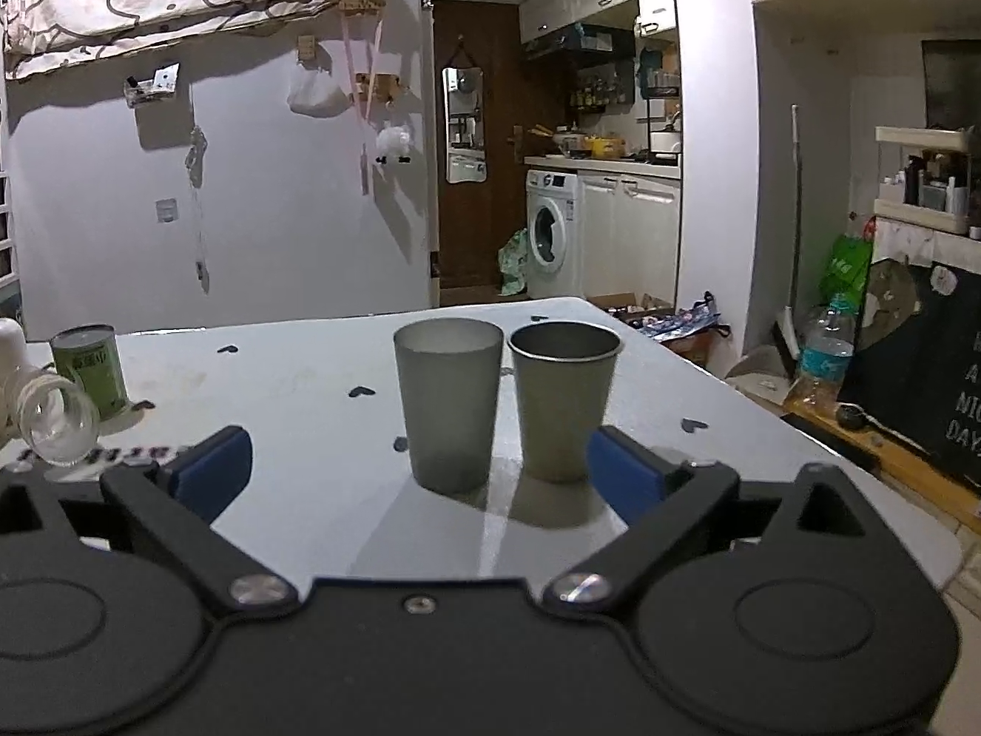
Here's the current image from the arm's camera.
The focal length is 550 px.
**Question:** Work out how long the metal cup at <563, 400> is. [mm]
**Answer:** 120 mm

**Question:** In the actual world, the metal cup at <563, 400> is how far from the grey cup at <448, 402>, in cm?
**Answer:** 7.6 cm

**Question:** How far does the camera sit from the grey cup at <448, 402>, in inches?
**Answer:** 13.8 in

